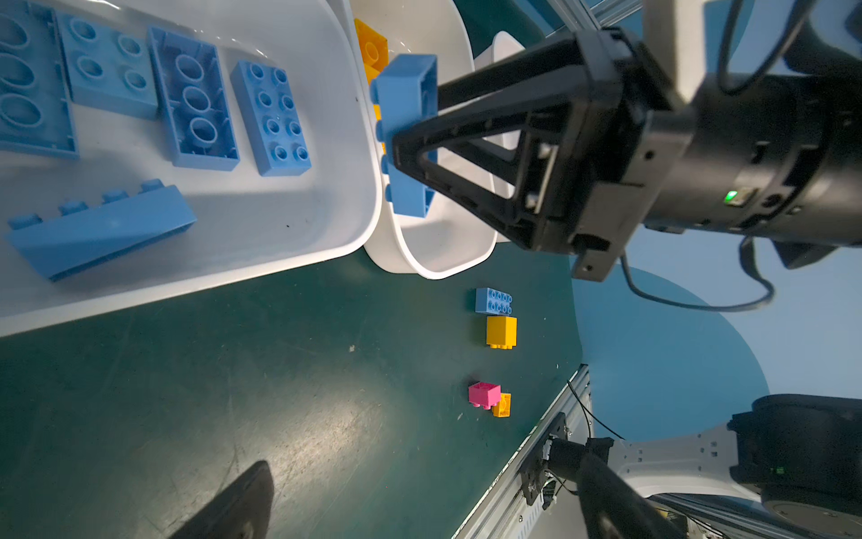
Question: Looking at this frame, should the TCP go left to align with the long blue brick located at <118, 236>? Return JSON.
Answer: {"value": true}

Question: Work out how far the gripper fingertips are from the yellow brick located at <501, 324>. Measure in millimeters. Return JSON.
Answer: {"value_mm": 351}

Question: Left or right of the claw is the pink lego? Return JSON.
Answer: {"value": "right"}

